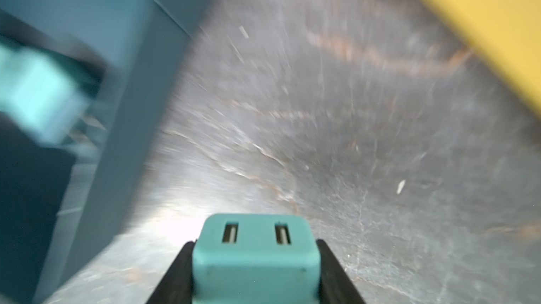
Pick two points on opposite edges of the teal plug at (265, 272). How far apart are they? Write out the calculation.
Physical size ≈ 4.0 cm
Opposite edges: (192, 272), (320, 272)
Apparent size = 320 - 192 = 128 px
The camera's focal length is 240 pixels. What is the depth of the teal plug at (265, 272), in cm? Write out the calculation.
Depth = focal length * physical size / apparent size = 240 * 4.0 / 128 = 7.5 cm
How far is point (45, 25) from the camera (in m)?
0.174
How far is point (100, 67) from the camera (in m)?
0.170
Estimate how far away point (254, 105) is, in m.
0.165
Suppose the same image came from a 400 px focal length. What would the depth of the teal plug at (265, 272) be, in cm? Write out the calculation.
Depth = focal length * physical size / apparent size = 400 * 4.0 / 128 = 12.5 cm
